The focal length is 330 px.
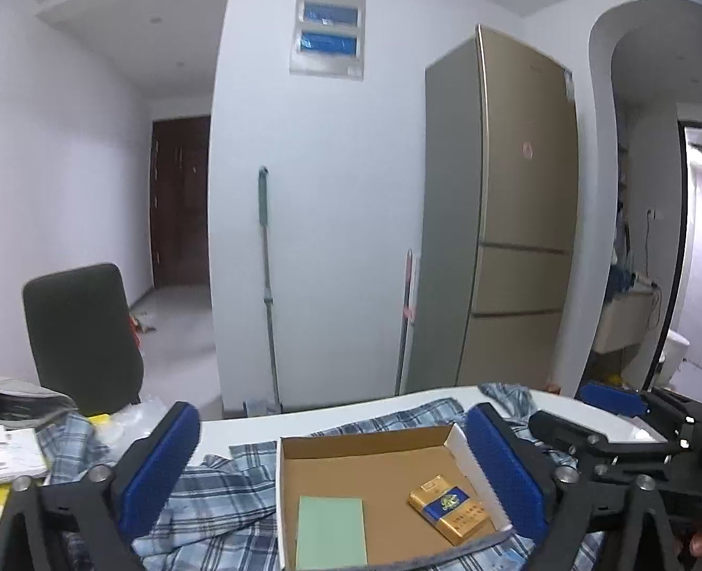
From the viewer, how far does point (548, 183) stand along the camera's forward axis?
3.366ft

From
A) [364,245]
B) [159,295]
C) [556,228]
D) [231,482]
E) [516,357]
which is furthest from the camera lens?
[159,295]

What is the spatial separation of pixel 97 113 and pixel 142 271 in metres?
1.964

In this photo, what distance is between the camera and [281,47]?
3.703 ft

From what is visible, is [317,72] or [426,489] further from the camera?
[317,72]

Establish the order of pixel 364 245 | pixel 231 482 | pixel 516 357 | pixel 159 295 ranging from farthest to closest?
1. pixel 159 295
2. pixel 364 245
3. pixel 516 357
4. pixel 231 482

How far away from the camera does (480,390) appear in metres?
0.574

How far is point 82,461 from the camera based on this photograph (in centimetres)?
24.8

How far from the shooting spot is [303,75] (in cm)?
118.9

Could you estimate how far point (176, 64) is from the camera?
2217mm

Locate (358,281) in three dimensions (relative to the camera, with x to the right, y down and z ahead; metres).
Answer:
(0.035, -0.019, 1.465)

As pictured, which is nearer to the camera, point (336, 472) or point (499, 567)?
point (499, 567)

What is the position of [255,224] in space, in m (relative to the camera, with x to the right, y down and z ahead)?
(-0.393, -0.259, 1.298)

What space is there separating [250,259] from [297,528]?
46.42 inches

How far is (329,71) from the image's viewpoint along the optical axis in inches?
47.55

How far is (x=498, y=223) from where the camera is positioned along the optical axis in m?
1.019

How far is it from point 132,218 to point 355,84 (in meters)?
2.877

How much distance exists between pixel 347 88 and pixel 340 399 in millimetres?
1490

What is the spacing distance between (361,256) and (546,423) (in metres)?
1.309

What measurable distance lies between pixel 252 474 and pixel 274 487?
32mm

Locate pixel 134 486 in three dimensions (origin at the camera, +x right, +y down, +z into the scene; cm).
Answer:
(-5.4, 4.9, 5.6)

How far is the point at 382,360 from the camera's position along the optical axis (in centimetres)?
159.3
